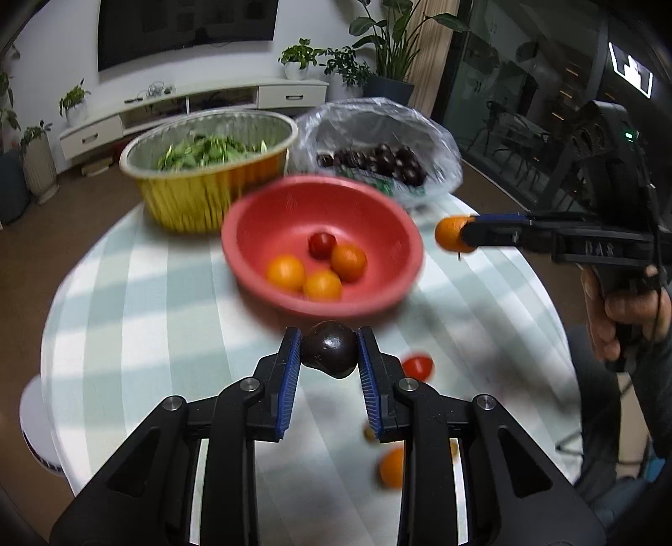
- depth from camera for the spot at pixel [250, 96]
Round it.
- 158 cm
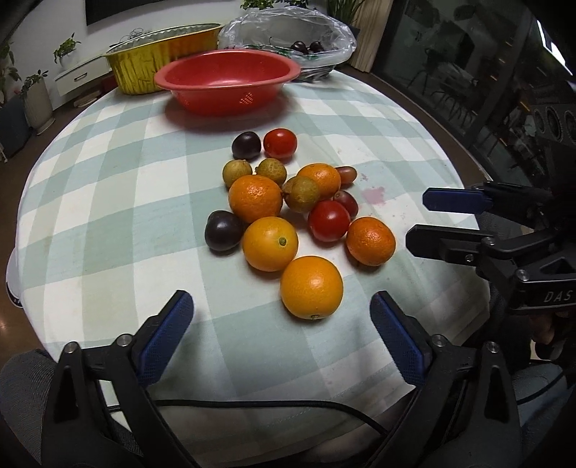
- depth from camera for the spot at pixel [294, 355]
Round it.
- 12 cm
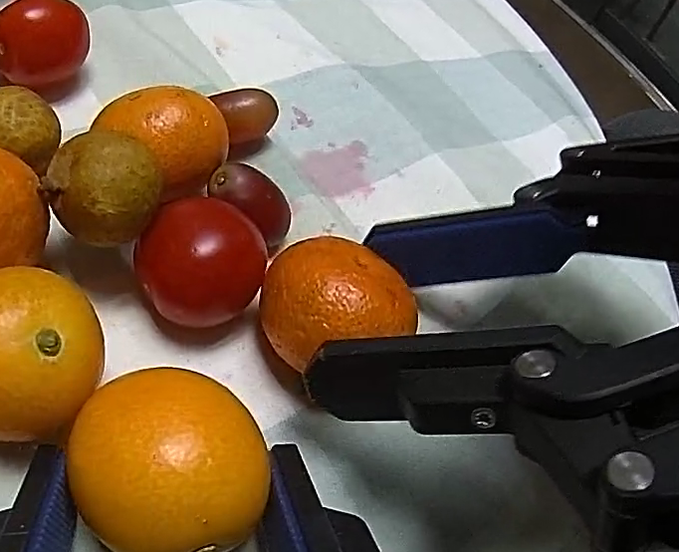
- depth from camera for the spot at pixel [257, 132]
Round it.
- 18 cm
